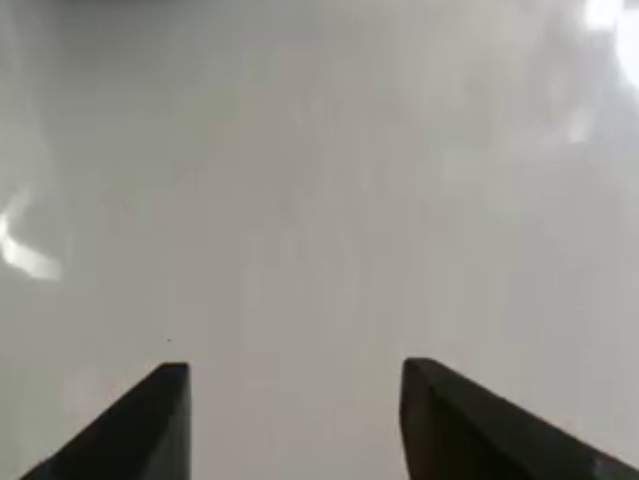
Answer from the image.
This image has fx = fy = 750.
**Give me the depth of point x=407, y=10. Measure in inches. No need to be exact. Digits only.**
16

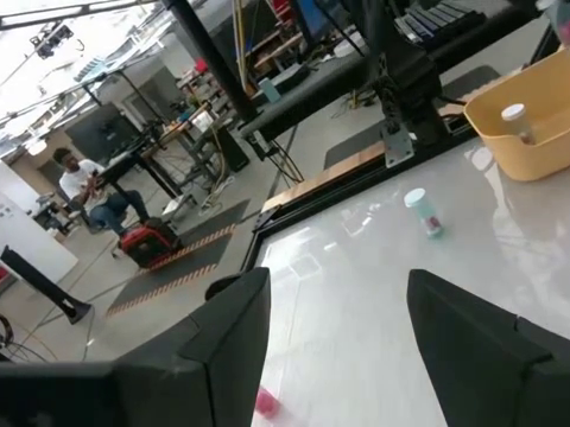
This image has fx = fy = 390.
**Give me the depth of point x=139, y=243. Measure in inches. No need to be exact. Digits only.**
149

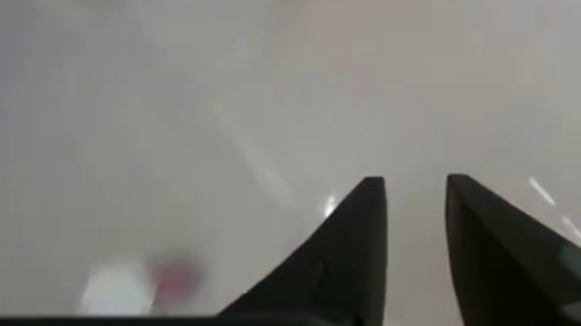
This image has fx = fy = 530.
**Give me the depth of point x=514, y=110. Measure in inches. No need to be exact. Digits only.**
10

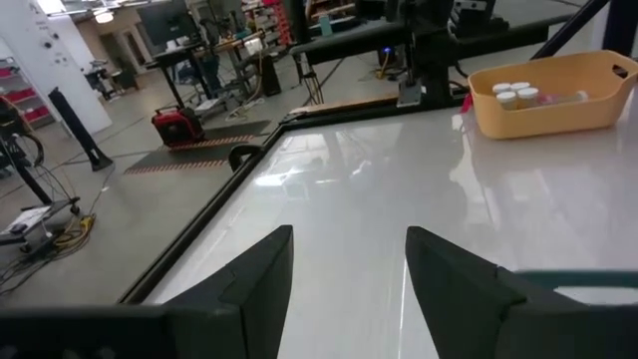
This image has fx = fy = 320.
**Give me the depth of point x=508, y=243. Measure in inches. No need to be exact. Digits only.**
13

